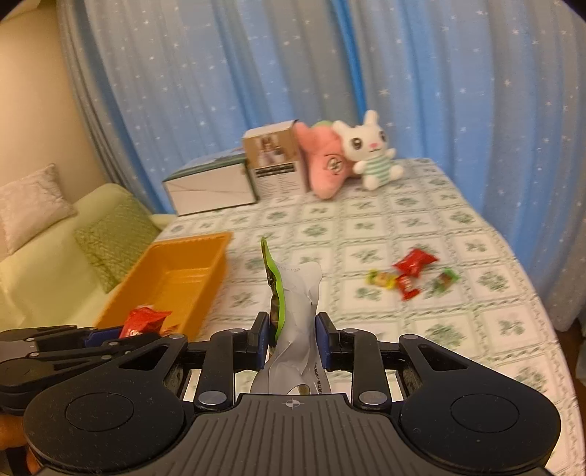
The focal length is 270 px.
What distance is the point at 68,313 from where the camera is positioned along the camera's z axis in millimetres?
1048

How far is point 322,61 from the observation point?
65.3cm

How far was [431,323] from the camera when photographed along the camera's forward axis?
1.053 ft

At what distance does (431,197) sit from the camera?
550 mm

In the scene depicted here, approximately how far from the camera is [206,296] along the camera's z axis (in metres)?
0.421

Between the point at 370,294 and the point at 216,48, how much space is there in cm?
99.9

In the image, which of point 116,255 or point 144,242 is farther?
point 144,242

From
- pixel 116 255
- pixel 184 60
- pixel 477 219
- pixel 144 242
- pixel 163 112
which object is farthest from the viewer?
pixel 144 242

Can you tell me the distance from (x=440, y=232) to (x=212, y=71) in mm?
948

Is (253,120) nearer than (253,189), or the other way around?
(253,189)

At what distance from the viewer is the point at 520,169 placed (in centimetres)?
61.6

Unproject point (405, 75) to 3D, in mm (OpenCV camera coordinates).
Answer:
(321, -503, 608)

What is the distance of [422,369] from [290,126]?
2.186ft

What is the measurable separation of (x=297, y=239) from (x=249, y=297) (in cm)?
16.3

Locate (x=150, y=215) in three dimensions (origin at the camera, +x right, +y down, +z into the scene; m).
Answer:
(-0.788, -0.216, 1.383)

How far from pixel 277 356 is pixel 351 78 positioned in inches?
31.97

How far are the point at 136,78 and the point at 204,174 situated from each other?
2.911 ft

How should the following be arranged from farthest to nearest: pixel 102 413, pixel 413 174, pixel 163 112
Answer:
pixel 163 112
pixel 413 174
pixel 102 413

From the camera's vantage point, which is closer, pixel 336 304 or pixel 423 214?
pixel 336 304

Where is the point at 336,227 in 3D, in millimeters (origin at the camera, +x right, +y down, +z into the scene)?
(90, -53, 545)

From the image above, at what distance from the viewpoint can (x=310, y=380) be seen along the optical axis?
113mm

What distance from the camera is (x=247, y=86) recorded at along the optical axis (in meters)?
0.894

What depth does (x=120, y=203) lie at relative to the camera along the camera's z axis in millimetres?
1277
